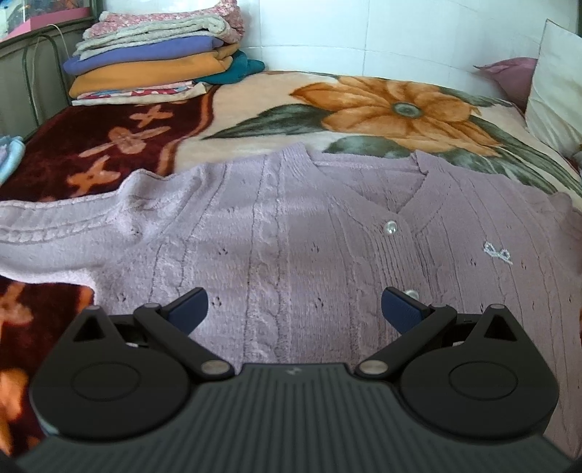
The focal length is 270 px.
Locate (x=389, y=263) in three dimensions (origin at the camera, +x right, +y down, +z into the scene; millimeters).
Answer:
(77, 32, 211)

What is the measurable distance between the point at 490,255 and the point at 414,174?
0.438 feet

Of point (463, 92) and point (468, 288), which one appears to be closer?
point (468, 288)

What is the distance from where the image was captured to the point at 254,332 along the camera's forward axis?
0.553 feet

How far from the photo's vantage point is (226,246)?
8.83 inches

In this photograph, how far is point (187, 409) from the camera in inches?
1.71

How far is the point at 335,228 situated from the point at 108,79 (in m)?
0.69

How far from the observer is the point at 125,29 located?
454 millimetres

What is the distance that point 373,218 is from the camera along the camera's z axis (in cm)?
24.5

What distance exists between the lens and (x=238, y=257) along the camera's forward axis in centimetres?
21.6

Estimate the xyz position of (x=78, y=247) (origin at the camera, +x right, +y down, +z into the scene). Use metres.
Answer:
(-0.221, 0.024, 0.209)

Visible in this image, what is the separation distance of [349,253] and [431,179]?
154mm

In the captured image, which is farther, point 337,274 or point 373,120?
point 373,120

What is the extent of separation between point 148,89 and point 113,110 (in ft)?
0.34

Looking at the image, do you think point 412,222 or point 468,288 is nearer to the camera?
point 468,288

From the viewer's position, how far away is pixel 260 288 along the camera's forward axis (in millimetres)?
196

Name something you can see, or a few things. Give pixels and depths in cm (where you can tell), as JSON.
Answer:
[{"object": "floral blanket", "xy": [382, 109], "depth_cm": 55.0}, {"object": "pillow", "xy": [556, 98]}, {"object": "white tiled wall", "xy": [364, 33], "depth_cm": 68.4}]

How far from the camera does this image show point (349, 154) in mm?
355
